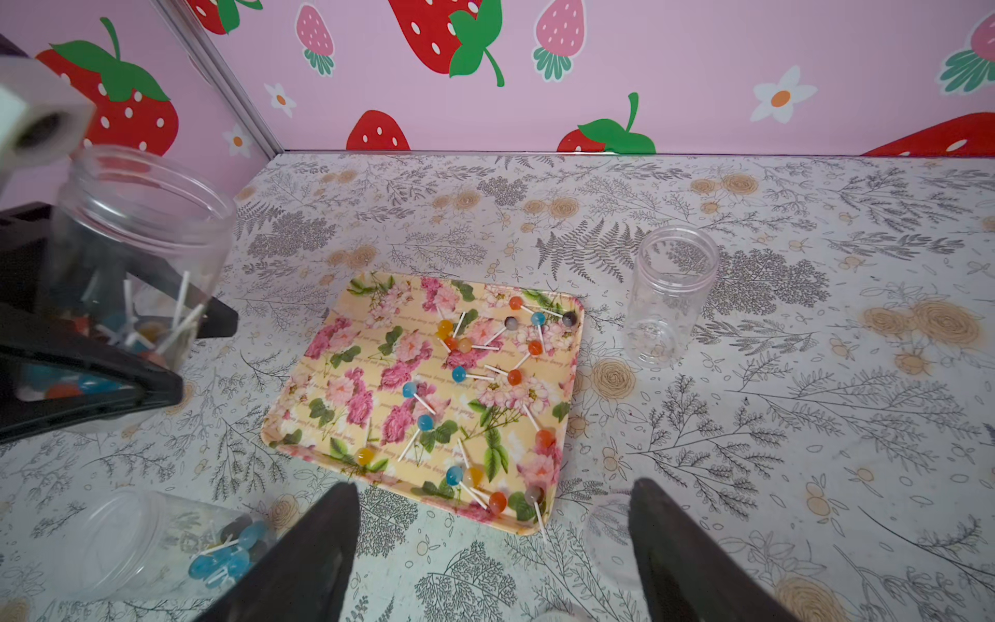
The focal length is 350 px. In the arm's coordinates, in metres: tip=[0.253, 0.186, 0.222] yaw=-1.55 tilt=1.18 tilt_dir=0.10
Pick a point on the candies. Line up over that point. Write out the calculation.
Candies: at (134, 337)
Spot straight below the gripper: (548, 578)
Gap right in the image: about -0.163 m
Gap up in the image: about 0.066 m
Image right, in the arm's axes = (cos(yaw), sin(yaw)) = (cos(-1.55), sin(-1.55)) = (0.021, -1.000)
Image up, in the arm's axes = (-sin(yaw), cos(yaw)) = (1.000, 0.021)
Move = gap right * image right + gap up * image up = -0.163 * (0.021, -1.000) + 0.066 * (1.000, 0.021) = (0.063, 0.164) m
New position = tip + move = (0.253, 0.186) + (0.063, 0.164) = (0.316, 0.350) m
Length of the move = sqrt(0.063^2 + 0.164^2) = 0.176 m
Lined up before moving (within 0.02 m)? 0.176 >= 0.02, so no
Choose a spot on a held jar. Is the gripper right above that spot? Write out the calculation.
Held jar: at (139, 242)
Spot straight below the gripper: (548, 578)
Gap right in the image: about -0.143 m
Gap up in the image: about 0.088 m
Image right, in the arm's axes = (cos(yaw), sin(yaw)) = (cos(-1.55), sin(-1.55)) = (0.021, -1.000)
Image up, in the arm's axes = (-sin(yaw), cos(yaw)) = (1.000, 0.021)
Move = gap right * image right + gap up * image up = -0.143 * (0.021, -1.000) + 0.088 * (1.000, 0.021) = (0.085, 0.145) m
New position = tip + move = (0.253, 0.186) + (0.085, 0.145) = (0.338, 0.331) m
Length of the move = sqrt(0.085^2 + 0.145^2) = 0.168 m
Lined up (within 0.02 m)? 0.168 >= 0.02, so no
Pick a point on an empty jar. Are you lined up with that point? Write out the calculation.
Empty jar: at (673, 301)
Spot straight below the gripper: (548, 578)
Gap right in the image: about 0.110 m
Gap up in the image: about 0.141 m
Image right, in the arm's axes = (cos(yaw), sin(yaw)) = (cos(-1.55), sin(-1.55)) = (0.021, -1.000)
Image up, in the arm's axes = (-sin(yaw), cos(yaw)) = (1.000, 0.021)
Move = gap right * image right + gap up * image up = 0.110 * (0.021, -1.000) + 0.141 * (1.000, 0.021) = (0.143, -0.107) m
New position = tip + move = (0.253, 0.186) + (0.143, -0.107) = (0.396, 0.079) m
Length of the move = sqrt(0.143^2 + (-0.107)^2) = 0.179 m
Lined up (within 0.02 m)? 0.179 >= 0.02, so no
